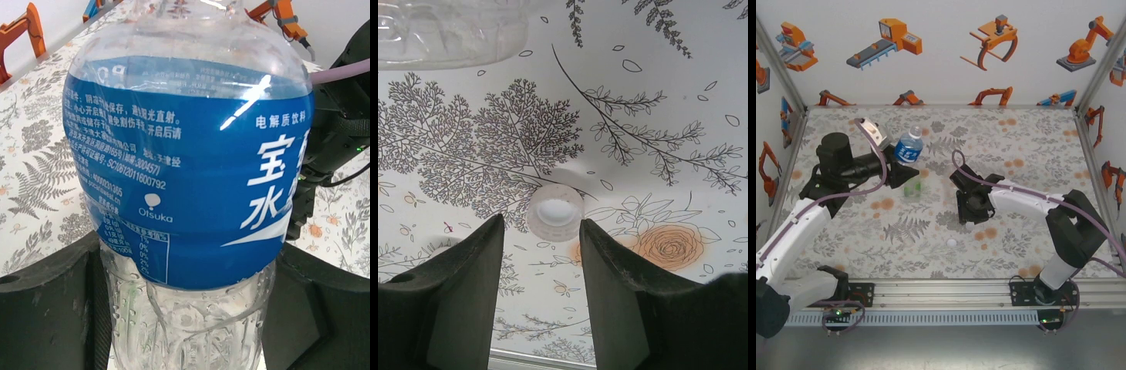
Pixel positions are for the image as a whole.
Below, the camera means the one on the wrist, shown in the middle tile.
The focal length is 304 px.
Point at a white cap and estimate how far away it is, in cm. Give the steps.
Pixel: (555, 214)
Edges: (528, 210), (583, 215)
Apparent span = sqrt((583 - 528)**2 + (215 - 210)**2) = 55 px
Real span ~ 3.0 cm
Depth = focal length * real span / apparent span = 304 * 3.0 / 55 = 16.6 cm
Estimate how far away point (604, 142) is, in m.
0.144
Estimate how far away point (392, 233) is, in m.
0.195
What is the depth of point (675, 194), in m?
0.156
